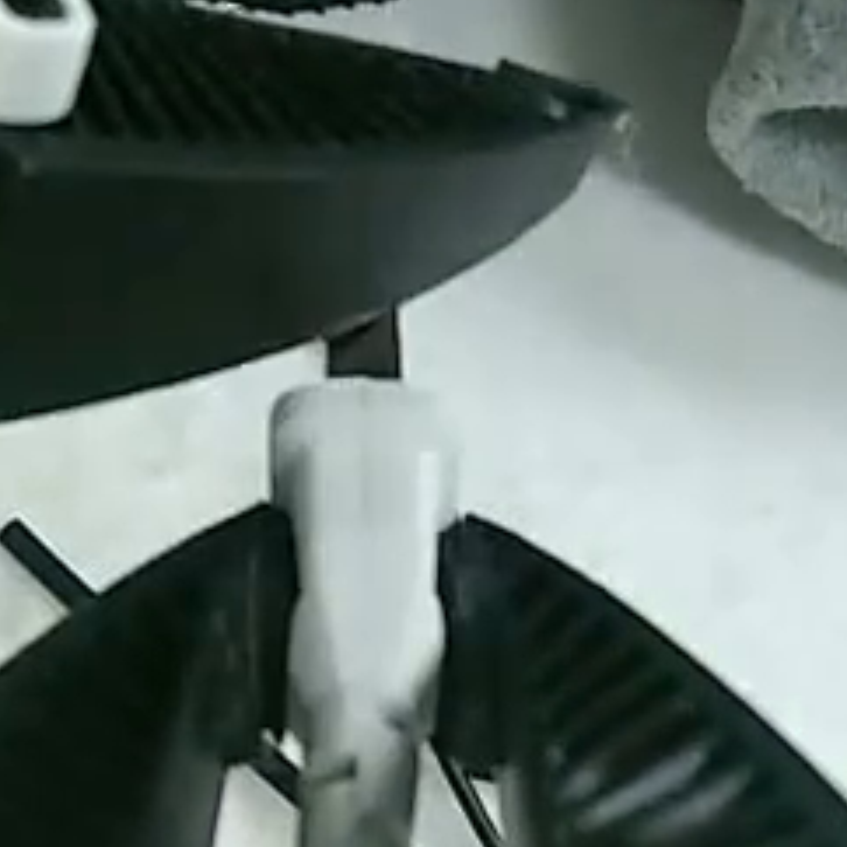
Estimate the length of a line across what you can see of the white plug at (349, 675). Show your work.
True size ≈ 1.1 cm
Opposite edges: (288, 675), (439, 675)
Apparent size = 439 − 288 = 151 px
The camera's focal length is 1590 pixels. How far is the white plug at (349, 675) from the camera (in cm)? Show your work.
Distance = focal length × true size ÷ apparent size = 1590 × 1.1 ÷ 151 = 11.6 cm
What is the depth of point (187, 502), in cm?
30.6
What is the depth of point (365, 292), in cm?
12.1
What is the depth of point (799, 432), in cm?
37.2
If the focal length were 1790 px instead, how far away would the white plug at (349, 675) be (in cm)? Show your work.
Distance = focal length × true size ÷ apparent size = 1790 × 1.1 ÷ 151 = 13.0 cm
